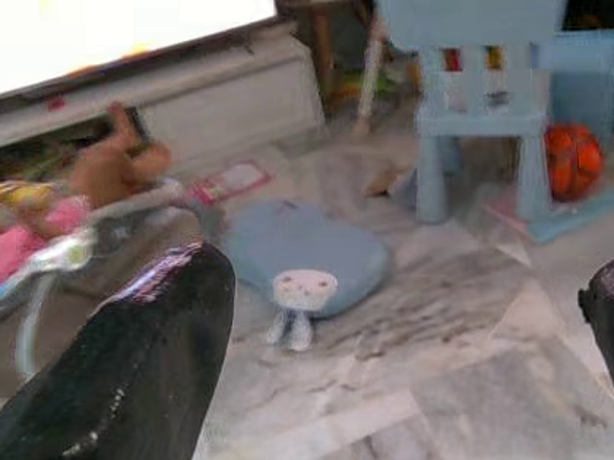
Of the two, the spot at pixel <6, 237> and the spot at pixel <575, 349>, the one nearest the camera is the spot at pixel <575, 349>.
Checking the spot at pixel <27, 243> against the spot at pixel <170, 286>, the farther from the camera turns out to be the spot at pixel <27, 243>.
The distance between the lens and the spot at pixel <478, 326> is 116.1 centimetres.
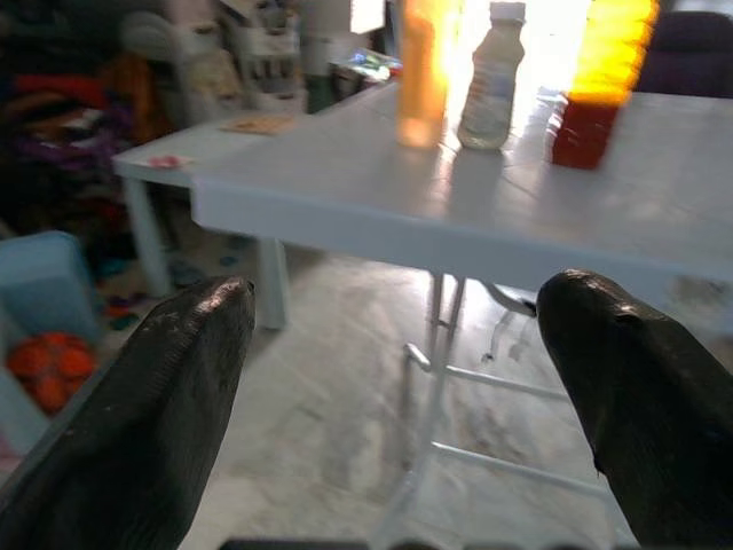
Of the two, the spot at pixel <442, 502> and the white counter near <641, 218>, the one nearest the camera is the white counter near <641, 218>.
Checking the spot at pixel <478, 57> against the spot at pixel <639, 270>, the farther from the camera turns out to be the spot at pixel <478, 57>.
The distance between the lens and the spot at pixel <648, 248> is 30.0 centimetres.
